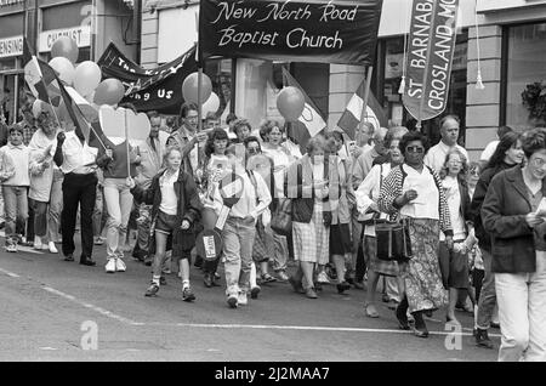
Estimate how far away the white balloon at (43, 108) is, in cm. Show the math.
Endpoints: (32, 110), (52, 110)
True size ≈ 27.3 cm
Size in pixels = 52 - 32 = 20 px
Focal length ≈ 1140 px
Depth = focal length * true size / size in pixels = 1140 * 27.3 / 20 = 1556.1 cm
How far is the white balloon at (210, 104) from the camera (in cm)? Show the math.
Endpoints: (218, 96), (203, 117)
True size ≈ 41.7 cm
Size in pixels = sqrt((218 - 203)^2 + (117 - 96)^2) = 26 px
Depth = focal length * true size / size in pixels = 1140 * 41.7 / 26 = 1828.4 cm
